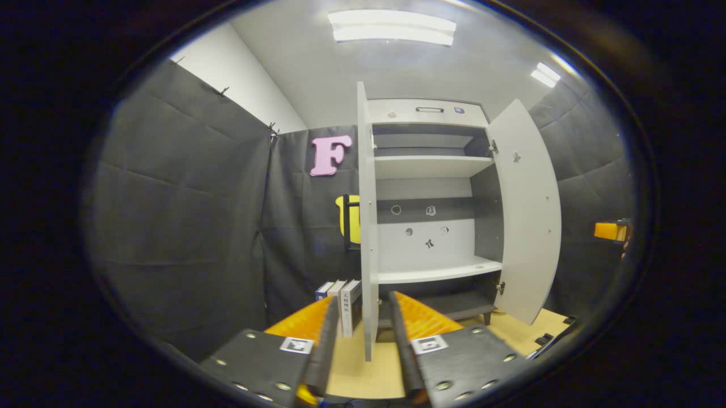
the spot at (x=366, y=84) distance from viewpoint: 184 cm
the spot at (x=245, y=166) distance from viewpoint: 99 cm
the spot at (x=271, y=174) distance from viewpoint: 122 cm
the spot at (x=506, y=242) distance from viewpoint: 51 cm
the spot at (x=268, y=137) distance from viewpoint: 124 cm
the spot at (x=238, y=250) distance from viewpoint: 86 cm
